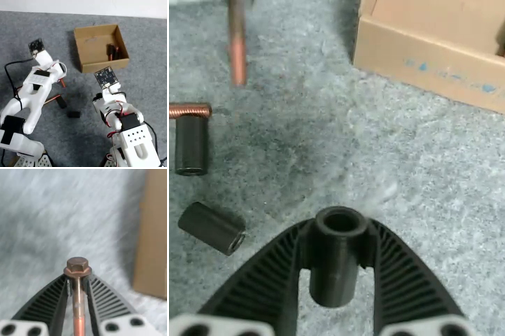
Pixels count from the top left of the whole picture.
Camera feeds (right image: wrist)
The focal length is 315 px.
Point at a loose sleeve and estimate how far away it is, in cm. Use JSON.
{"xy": [192, 145], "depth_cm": 19.2}
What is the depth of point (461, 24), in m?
0.24
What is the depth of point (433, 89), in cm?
22.3
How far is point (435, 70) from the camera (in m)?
0.20
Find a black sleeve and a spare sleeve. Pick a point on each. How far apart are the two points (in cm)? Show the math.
Black sleeve: at (335, 269), depth ~ 11.6 cm
Spare sleeve: at (212, 227), depth ~ 18.2 cm
Offset in the image plane ~ 7.5 cm
Depth offset = 18.2 - 11.6 = 6.6 cm
Distance = sqrt(offset in the image plane**2 + depth offset**2) = sqrt(7.5**2 + 6.6**2) = 10.0 cm
